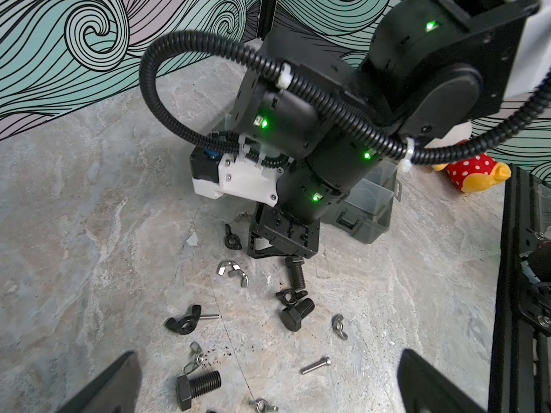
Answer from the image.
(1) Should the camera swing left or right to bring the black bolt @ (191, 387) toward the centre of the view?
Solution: left
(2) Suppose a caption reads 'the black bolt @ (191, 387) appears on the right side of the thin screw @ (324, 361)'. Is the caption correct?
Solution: no
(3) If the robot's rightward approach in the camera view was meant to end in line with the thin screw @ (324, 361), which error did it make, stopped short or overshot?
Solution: stopped short
